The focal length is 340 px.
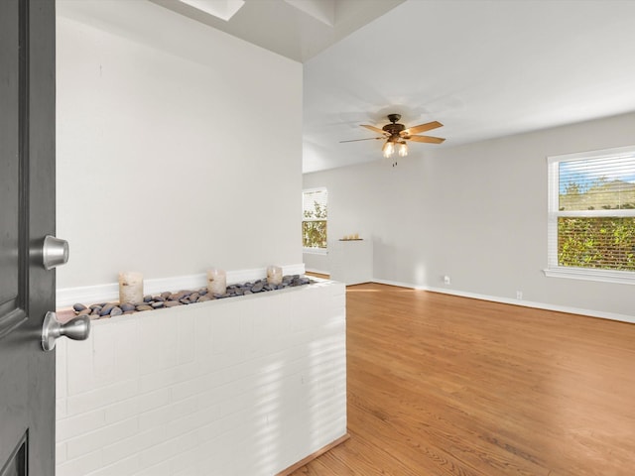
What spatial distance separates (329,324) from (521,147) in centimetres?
451

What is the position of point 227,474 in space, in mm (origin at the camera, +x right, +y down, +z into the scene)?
(-400, 1053, 1491)

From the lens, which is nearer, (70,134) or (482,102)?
(70,134)

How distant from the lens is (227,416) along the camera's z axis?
1.49 metres

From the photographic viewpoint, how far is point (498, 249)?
5125 millimetres

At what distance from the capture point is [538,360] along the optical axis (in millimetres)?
2971

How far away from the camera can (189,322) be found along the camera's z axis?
4.53 ft

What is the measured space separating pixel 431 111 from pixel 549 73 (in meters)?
1.22

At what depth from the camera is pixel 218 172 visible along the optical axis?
6.57ft

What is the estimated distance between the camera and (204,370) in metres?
1.42

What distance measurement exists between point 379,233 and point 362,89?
151 inches

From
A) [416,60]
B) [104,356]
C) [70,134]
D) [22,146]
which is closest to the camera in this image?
[22,146]

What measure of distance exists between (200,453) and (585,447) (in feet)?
6.55

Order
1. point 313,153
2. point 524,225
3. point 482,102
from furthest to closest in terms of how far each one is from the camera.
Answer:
1. point 313,153
2. point 524,225
3. point 482,102

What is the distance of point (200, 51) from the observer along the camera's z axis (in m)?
1.92

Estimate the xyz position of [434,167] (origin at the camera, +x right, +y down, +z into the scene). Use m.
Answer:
(2.05, -1.25, 5.88)

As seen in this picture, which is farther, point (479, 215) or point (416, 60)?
point (479, 215)

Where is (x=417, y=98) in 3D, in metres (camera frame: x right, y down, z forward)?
(1.06, -1.49, 3.57)

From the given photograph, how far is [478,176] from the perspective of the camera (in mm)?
5316

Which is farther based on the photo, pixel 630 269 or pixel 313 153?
pixel 313 153

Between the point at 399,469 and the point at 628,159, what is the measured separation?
467cm

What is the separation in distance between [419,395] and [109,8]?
291 centimetres

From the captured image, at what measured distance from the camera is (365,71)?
2998 millimetres
